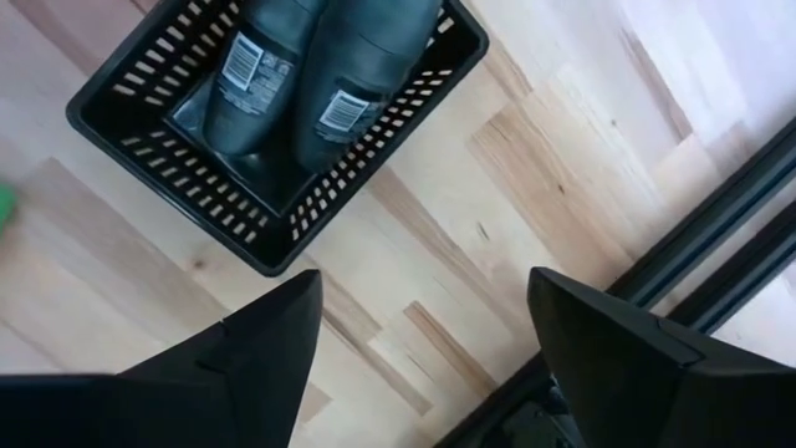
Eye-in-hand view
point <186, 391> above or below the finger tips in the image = below
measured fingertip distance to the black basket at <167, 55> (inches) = 6
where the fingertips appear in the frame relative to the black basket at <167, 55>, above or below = below
